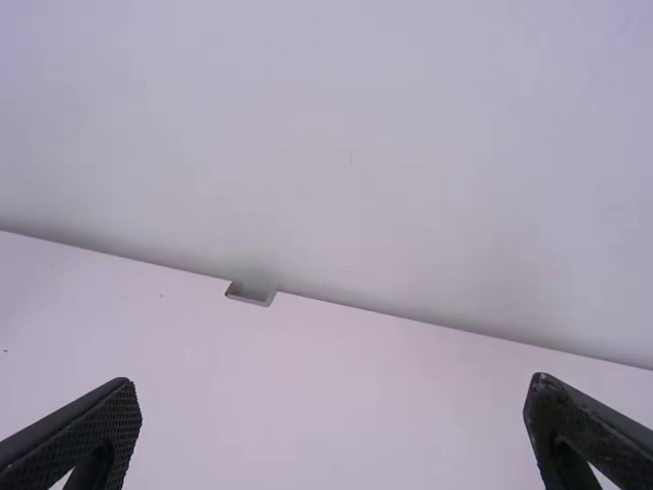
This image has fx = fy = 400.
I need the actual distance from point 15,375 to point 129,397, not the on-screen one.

45.8 cm

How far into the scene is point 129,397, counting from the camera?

9.2 cm

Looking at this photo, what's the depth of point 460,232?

45.0 cm

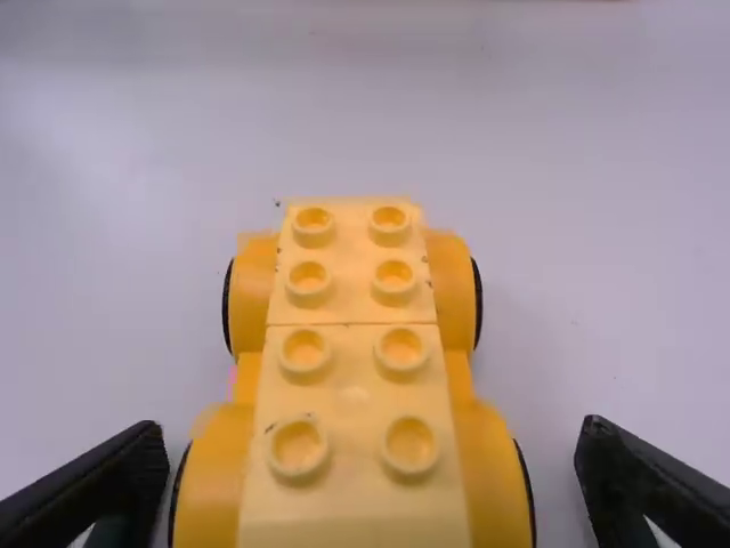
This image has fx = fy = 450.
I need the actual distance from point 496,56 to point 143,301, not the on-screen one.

22.8 cm

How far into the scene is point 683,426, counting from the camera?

11.0 cm

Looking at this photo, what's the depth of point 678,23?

28.8 cm

